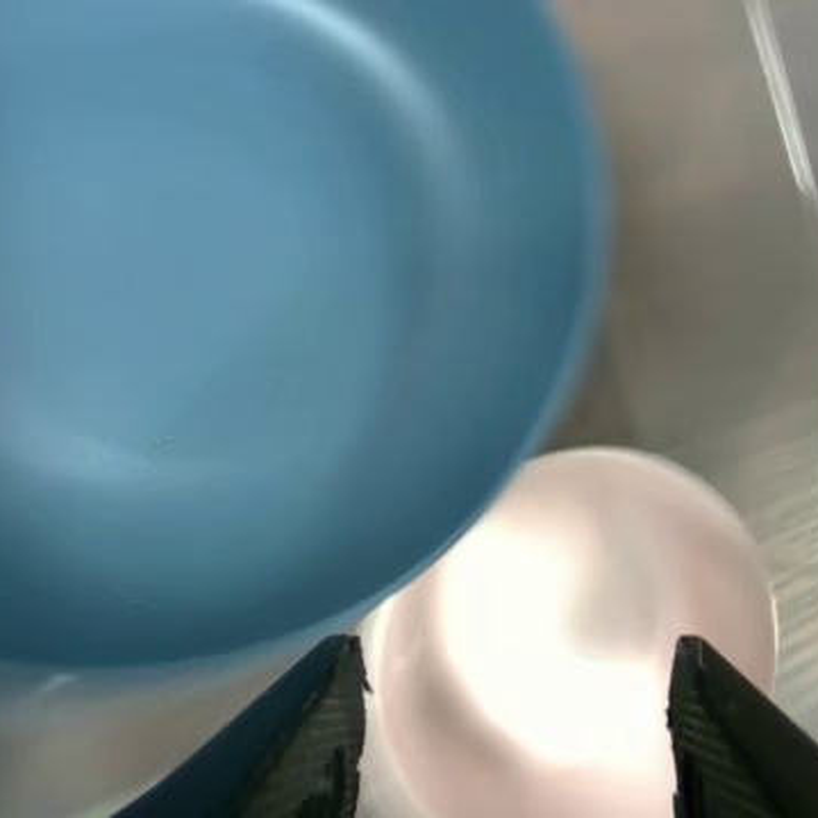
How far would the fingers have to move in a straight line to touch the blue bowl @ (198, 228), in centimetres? 16.9cm
